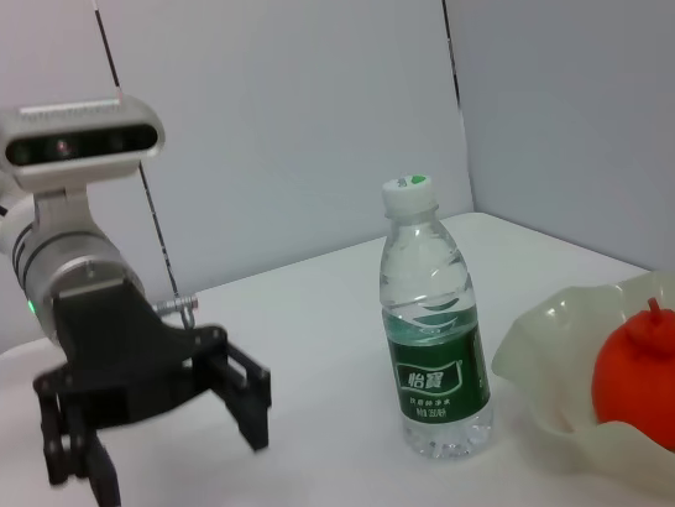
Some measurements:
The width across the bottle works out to 6 centimetres.
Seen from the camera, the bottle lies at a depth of 45 centimetres.
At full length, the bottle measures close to 18 centimetres.
